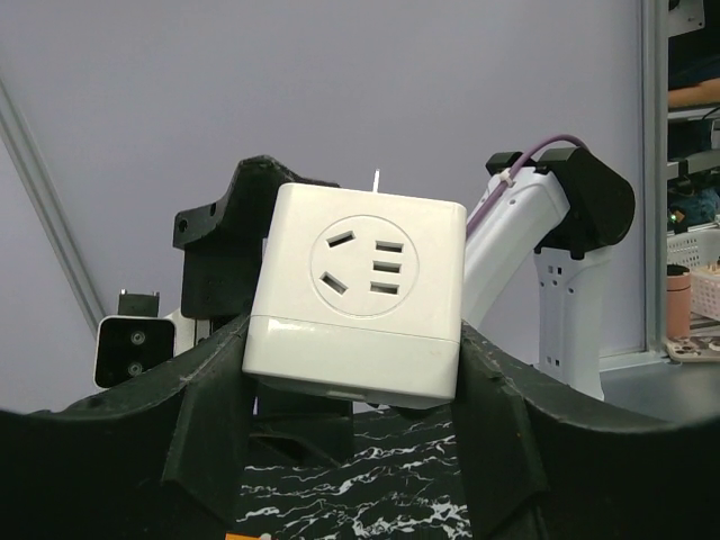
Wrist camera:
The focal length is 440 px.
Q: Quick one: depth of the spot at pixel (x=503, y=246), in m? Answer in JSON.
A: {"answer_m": 0.379}
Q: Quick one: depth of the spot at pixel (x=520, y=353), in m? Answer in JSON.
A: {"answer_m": 0.853}
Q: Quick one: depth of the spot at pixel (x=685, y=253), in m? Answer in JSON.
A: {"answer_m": 1.102}
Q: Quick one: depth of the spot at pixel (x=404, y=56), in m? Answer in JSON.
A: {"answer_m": 0.678}
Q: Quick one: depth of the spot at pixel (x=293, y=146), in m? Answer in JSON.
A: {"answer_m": 0.731}
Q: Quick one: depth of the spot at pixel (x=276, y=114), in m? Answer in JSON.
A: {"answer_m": 0.716}
